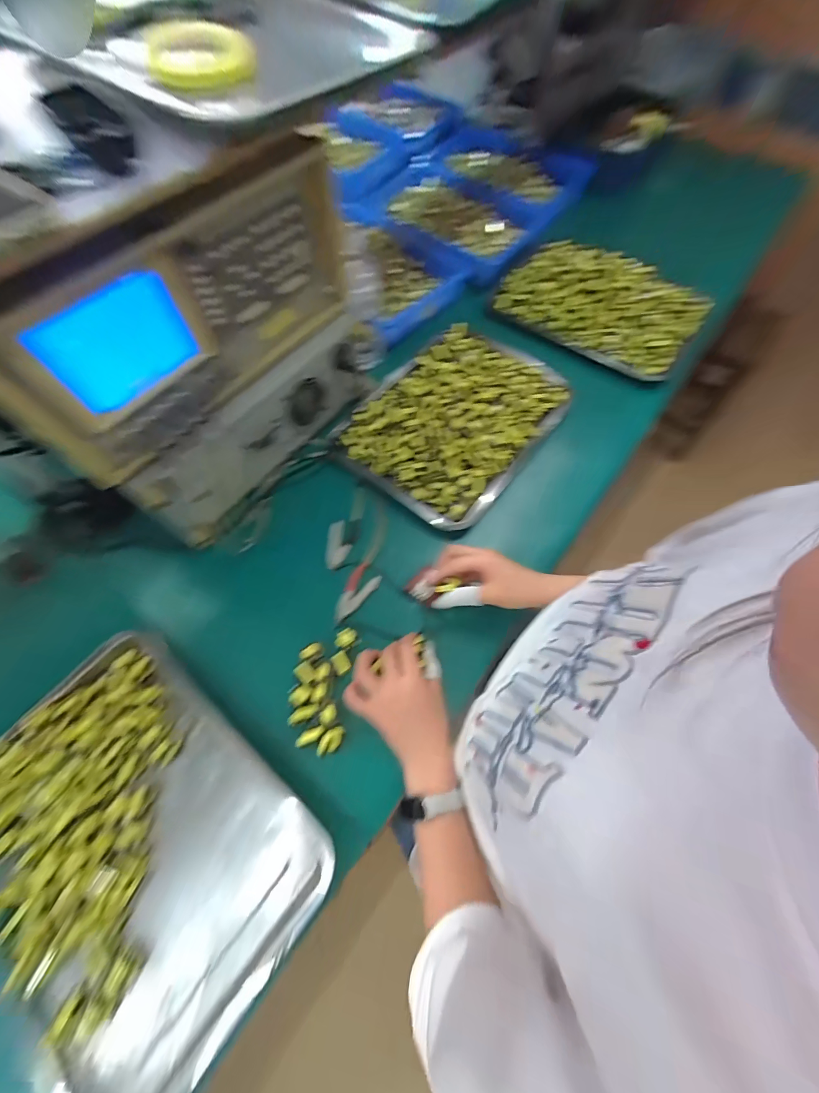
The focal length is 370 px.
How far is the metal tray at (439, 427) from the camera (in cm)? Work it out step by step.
Opposite edges: (520, 352), (397, 502)
True size ≈ 32.8 cm
Size in pixels = √((520 − 397)² + (502 − 352)²) = 194 px
Depth = focal length × true size ÷ size in pixels = 370 × 32.8 ÷ 194 = 62.6 cm
